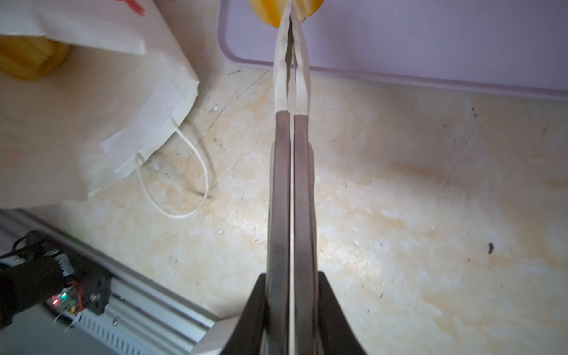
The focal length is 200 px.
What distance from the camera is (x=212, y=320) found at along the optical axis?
0.26 m

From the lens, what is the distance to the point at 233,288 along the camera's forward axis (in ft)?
0.82

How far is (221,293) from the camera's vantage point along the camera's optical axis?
0.26m

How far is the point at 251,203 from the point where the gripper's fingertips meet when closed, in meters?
0.15

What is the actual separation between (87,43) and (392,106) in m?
0.24

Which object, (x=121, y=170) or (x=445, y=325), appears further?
(x=121, y=170)

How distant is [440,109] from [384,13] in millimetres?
95

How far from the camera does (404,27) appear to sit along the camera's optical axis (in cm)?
17.6

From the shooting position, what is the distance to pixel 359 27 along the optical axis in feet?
0.61

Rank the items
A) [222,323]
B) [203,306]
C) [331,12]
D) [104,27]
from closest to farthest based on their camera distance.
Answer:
[104,27] → [331,12] → [222,323] → [203,306]

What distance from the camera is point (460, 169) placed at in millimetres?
175

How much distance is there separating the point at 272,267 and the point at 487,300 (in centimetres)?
22.1

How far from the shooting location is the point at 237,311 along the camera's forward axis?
0.25 metres

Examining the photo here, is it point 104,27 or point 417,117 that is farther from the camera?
point 417,117

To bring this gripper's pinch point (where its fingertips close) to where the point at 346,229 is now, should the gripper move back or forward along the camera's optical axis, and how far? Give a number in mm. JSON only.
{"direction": "forward", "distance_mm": 112}

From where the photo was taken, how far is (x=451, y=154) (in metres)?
0.18

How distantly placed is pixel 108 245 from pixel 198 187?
197 millimetres

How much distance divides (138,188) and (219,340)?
21.5 centimetres

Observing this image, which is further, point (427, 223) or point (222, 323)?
point (222, 323)

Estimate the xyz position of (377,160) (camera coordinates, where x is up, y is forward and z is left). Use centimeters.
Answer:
(1.2, 19.3, -8.6)

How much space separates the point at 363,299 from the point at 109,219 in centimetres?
37.0

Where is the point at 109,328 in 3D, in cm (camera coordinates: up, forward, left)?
(-23.0, 31.6, 28.4)

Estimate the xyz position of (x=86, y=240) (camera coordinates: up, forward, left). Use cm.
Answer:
(-10.3, 32.4, 33.0)

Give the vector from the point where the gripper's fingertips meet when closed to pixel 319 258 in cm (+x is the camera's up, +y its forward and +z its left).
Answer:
(-3.6, 12.3, -3.5)

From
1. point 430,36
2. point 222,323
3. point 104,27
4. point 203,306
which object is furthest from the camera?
point 203,306

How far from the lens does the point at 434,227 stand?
18.4cm

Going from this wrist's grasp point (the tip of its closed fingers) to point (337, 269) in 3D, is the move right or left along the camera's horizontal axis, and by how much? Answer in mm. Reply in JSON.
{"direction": "right", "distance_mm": 54}
